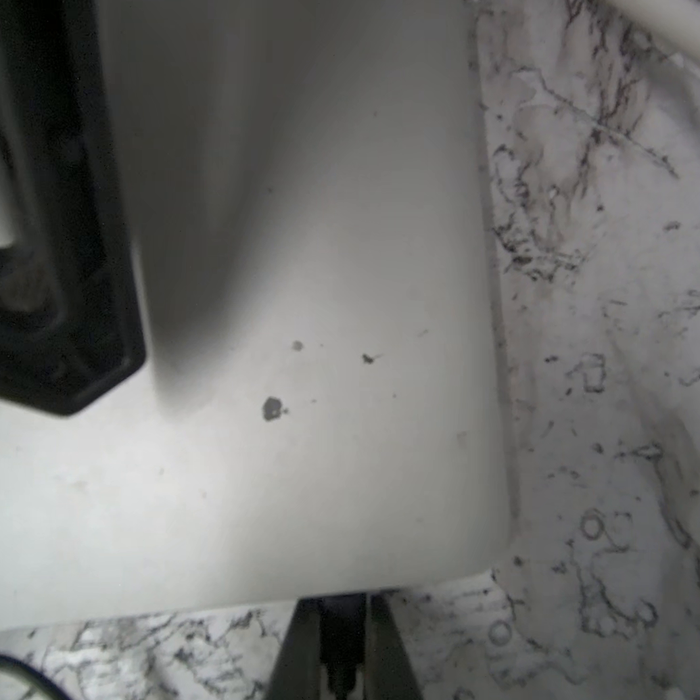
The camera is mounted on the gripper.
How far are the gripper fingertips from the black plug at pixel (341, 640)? 0.5 cm
